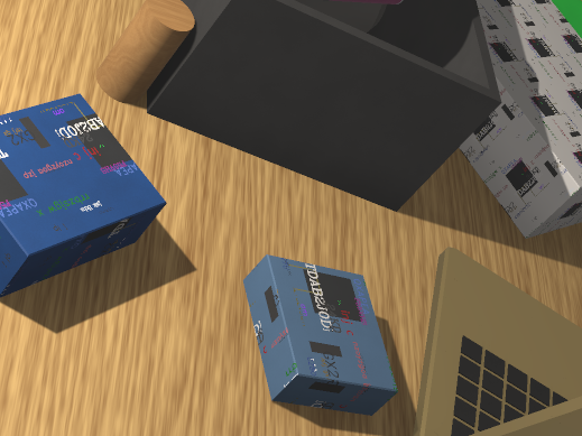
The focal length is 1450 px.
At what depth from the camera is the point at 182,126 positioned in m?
0.95

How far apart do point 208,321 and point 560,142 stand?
1.195 feet

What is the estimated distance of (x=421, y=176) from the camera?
100.6cm

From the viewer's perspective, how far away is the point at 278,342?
33.34 inches

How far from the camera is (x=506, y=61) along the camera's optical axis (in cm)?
112.5

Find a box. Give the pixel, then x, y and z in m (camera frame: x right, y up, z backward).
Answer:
(556, 120), at (0.203, 0.074, -1.110)

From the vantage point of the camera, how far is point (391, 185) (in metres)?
1.01

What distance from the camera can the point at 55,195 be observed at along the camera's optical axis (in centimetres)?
78.8

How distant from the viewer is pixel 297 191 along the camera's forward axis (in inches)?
38.64

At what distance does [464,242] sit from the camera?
3.460 feet

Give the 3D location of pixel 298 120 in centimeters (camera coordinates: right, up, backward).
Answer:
(0.5, 6.4, -95.8)

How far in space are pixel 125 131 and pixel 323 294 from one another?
0.17 meters

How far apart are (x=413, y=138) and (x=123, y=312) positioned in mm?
259

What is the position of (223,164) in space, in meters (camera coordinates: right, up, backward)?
(-0.044, 0.035, -0.955)
